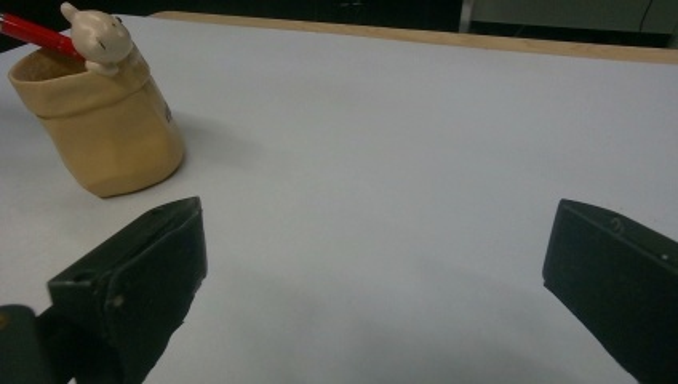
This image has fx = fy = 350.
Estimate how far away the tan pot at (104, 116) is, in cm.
19.4
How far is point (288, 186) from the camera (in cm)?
22.1
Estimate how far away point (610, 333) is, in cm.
6.8
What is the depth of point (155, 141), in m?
0.218
